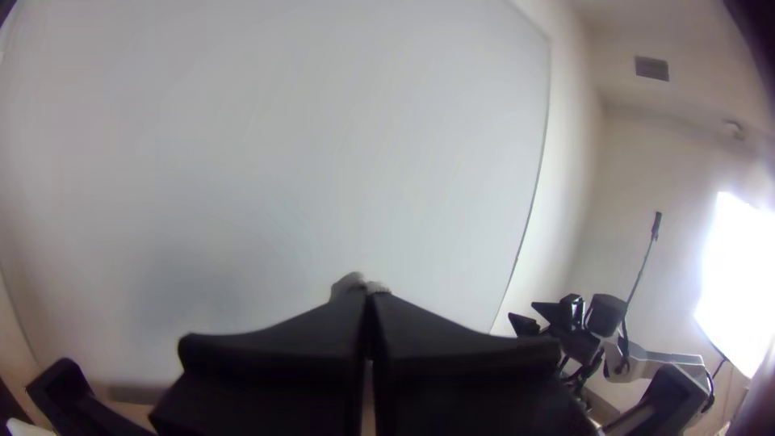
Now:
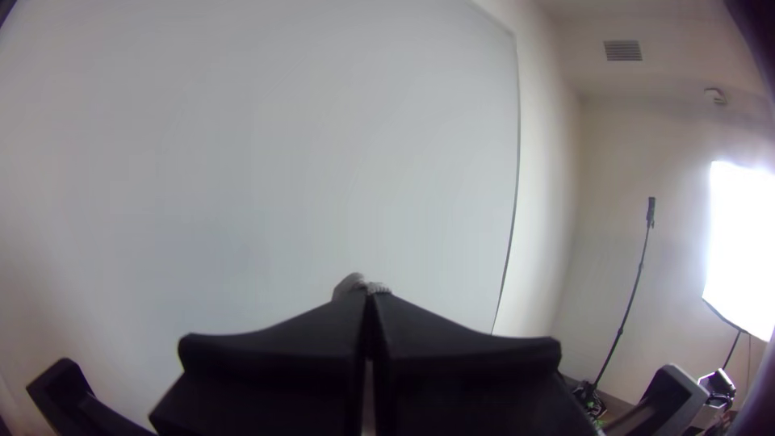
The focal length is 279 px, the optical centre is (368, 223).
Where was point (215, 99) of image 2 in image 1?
[286, 76]
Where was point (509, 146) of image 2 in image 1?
[534, 144]
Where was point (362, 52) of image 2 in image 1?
[417, 47]
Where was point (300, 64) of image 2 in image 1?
[364, 53]
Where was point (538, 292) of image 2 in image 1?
[542, 283]
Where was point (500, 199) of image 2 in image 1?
[520, 191]
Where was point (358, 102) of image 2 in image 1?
[409, 92]
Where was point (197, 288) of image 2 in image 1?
[252, 243]
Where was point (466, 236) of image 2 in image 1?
[486, 220]
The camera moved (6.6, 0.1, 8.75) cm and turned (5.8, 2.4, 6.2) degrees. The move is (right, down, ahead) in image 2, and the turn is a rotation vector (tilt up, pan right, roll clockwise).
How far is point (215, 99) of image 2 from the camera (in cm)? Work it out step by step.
Same point in image 1: (286, 76)
Lens distortion: too large to triangulate
Estimated depth ~ 42.0 cm
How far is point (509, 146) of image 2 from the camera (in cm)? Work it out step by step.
Same point in image 1: (534, 144)
Lens distortion: too large to triangulate
Estimated depth ~ 90.7 cm
